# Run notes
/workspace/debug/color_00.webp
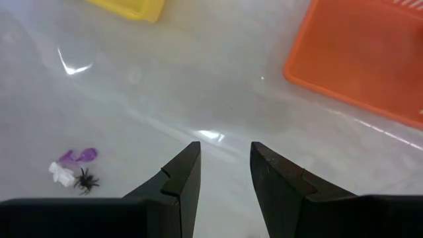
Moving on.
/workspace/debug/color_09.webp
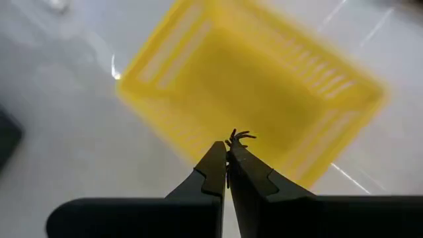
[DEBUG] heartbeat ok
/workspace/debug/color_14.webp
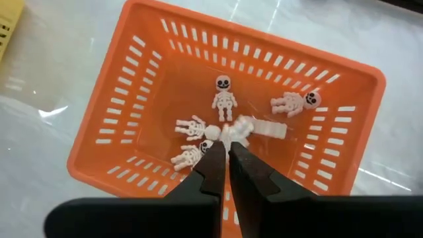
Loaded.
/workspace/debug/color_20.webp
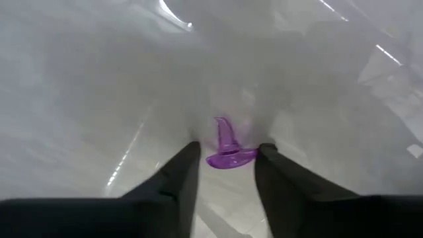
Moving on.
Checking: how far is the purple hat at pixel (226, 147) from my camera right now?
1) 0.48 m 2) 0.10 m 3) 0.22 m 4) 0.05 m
2)
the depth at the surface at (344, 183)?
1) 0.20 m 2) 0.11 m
2)
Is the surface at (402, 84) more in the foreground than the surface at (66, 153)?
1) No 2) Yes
2)
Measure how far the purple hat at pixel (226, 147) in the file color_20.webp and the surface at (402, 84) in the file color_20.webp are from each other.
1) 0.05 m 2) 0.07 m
2)
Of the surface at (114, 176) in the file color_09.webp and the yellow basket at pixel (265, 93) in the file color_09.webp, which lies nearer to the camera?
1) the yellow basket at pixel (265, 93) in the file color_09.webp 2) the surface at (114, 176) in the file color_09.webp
1)
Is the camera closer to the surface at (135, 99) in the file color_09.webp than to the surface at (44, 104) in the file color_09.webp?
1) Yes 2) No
1)
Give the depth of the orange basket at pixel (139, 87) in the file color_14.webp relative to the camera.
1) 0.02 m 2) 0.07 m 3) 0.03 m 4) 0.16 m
4)
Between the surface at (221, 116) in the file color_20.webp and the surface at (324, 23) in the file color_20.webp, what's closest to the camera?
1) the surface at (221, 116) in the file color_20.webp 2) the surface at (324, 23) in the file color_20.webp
2)
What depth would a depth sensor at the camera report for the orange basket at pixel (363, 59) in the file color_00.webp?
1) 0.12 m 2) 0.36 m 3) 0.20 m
3)
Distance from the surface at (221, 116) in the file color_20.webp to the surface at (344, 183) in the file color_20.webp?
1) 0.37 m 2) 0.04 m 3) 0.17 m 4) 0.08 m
4)
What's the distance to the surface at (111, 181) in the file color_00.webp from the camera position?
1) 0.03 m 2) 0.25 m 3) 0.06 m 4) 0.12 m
2)
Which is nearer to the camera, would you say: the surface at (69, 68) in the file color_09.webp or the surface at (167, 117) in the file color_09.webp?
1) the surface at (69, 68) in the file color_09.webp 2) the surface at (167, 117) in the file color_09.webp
2)
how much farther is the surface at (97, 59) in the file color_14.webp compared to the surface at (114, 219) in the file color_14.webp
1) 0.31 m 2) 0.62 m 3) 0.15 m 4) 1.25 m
3)
